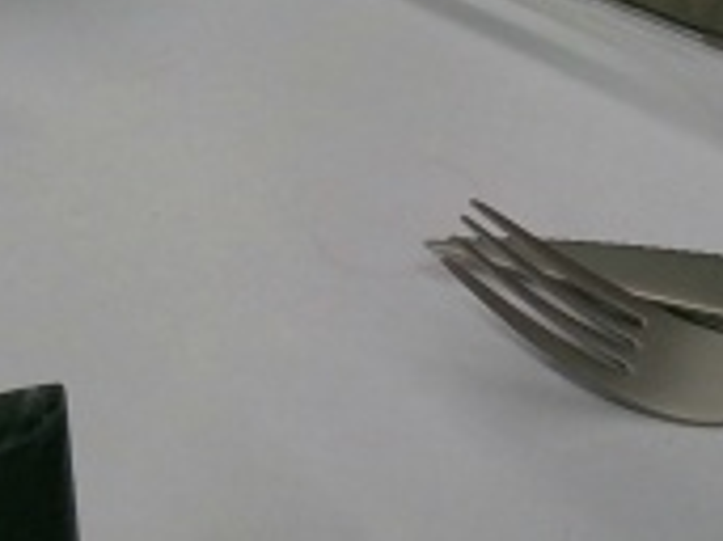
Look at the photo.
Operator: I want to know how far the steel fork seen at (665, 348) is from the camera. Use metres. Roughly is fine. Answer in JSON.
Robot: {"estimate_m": 0.17}
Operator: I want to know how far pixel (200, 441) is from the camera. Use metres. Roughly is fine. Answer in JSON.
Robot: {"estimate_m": 0.18}
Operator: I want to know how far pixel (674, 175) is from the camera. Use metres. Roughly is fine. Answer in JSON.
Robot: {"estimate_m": 0.20}
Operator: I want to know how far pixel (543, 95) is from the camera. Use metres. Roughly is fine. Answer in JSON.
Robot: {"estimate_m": 0.23}
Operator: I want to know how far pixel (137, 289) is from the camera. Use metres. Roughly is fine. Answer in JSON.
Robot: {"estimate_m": 0.21}
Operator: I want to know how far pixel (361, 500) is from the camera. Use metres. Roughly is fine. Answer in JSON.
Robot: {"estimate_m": 0.16}
